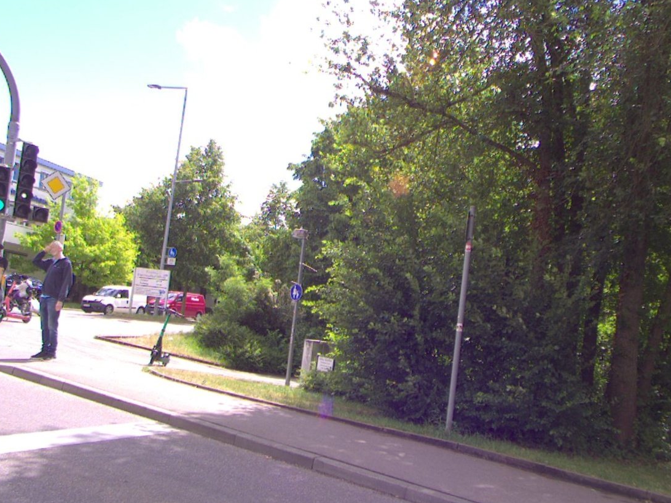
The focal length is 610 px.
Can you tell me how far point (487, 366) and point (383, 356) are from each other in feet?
5.18

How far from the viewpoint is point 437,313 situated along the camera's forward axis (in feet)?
28.8

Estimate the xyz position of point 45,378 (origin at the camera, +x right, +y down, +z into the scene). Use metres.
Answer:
(-3.92, 1.66, 8.09)

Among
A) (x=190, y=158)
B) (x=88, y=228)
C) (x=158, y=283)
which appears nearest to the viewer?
(x=158, y=283)

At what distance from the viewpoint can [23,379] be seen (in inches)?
323

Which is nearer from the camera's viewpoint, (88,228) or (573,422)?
(573,422)

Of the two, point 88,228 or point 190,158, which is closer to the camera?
point 190,158

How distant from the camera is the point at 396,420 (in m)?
8.46

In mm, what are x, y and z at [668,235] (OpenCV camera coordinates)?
(5165, -223, 9425)

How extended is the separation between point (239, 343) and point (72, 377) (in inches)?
482

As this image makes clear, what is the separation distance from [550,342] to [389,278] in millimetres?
2640

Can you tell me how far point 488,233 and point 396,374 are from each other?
8.19 feet

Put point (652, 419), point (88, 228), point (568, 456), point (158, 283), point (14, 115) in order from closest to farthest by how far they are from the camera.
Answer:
point (568, 456)
point (652, 419)
point (14, 115)
point (158, 283)
point (88, 228)

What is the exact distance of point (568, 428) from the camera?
8.40m

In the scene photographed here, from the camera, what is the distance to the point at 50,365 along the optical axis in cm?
952

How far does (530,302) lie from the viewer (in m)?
8.40

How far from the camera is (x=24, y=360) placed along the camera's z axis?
9.69m

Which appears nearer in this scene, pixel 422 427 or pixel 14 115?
pixel 422 427

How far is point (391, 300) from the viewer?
939cm

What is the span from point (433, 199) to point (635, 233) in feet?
17.2

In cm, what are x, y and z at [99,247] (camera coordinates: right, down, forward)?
(-1769, -25, 4576)

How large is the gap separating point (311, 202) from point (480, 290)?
1703 centimetres

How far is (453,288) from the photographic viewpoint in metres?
9.18
